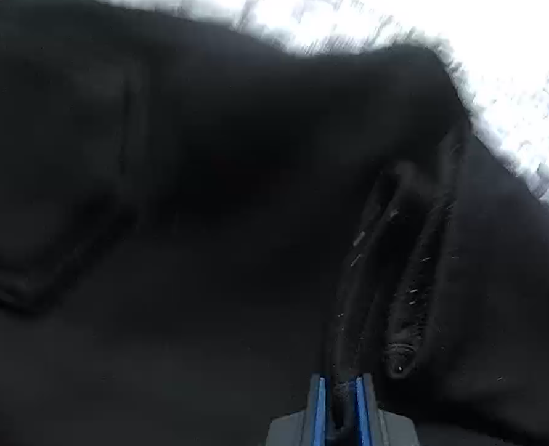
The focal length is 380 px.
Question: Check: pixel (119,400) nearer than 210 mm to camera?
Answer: yes

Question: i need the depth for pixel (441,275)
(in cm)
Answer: approximately 12.4 cm

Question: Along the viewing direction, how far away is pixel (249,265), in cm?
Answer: approximately 12.6 cm

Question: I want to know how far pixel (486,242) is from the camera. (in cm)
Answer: approximately 13.5 cm

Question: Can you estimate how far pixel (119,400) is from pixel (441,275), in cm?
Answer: approximately 11.5 cm

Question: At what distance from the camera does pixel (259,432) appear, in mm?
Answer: approximately 103 mm

